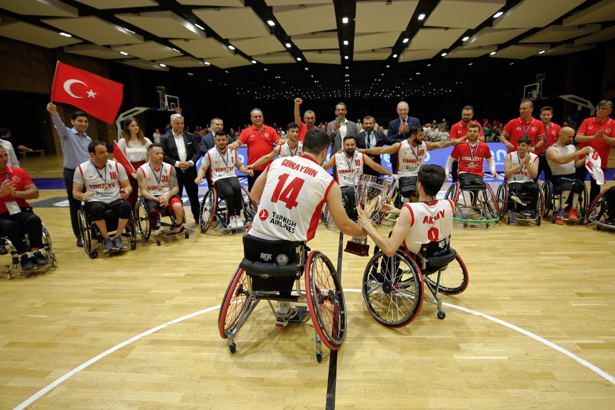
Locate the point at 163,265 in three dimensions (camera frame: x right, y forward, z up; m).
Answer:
(-1.55, 3.71, -0.66)

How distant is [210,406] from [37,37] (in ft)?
45.2

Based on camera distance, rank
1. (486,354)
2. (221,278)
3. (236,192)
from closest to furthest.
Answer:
(486,354) → (221,278) → (236,192)

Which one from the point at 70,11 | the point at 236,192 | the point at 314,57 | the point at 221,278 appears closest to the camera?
the point at 221,278

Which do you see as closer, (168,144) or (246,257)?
(246,257)

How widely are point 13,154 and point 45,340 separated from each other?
304 centimetres

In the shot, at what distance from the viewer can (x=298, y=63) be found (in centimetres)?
1577

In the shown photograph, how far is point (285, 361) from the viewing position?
6.93 ft

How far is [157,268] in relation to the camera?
11.9 ft

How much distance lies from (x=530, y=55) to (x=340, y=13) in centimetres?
1043

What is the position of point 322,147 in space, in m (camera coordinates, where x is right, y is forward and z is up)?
(0.10, 2.13, 0.37)

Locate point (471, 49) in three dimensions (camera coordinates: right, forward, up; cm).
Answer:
(655, 1248, 619)

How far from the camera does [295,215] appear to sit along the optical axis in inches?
77.6

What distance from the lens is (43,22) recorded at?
9037mm

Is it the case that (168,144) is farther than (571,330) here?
Yes

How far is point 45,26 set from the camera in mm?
9885

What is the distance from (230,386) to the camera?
193 cm

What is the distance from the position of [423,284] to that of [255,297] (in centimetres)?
113

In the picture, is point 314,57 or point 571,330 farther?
point 314,57

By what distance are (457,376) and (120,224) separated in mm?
3843

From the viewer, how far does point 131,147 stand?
4674 mm

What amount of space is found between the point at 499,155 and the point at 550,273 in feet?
19.1

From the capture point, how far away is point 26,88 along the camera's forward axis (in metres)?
12.2
